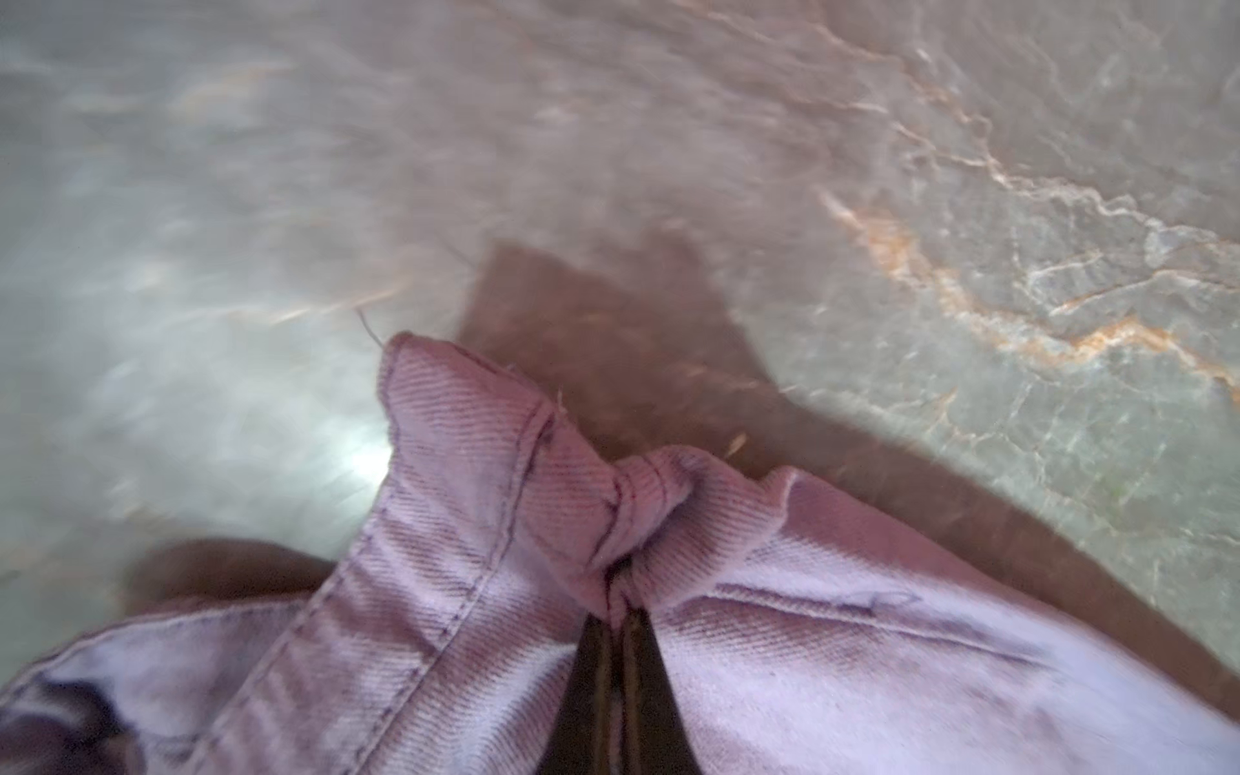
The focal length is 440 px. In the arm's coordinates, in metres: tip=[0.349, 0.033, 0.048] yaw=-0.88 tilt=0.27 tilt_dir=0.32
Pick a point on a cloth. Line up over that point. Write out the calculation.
Cloth: at (850, 655)
Where the gripper would land: (604, 535)
Error right in the picture: about 0.062 m
Error up in the picture: about -0.020 m
Picture right, in the arm's axes = (cos(yaw), sin(yaw)) = (cos(-0.88), sin(-0.88)) = (0.637, -0.771)
Picture up, in the arm's axes = (-sin(yaw), cos(yaw)) = (0.771, 0.637)
Move = error right * picture right + error up * picture up = 0.062 * (0.637, -0.771) + (-0.020) * (0.771, 0.637) = (0.024, -0.061) m
Goal = tip + move = (0.349, 0.033) + (0.024, -0.061) = (0.373, -0.028) m
Length of the move = sqrt(0.024^2 + (-0.061)^2) = 0.066 m
Lined up before the move (within 0.02 m)? 0.066 >= 0.02, so no
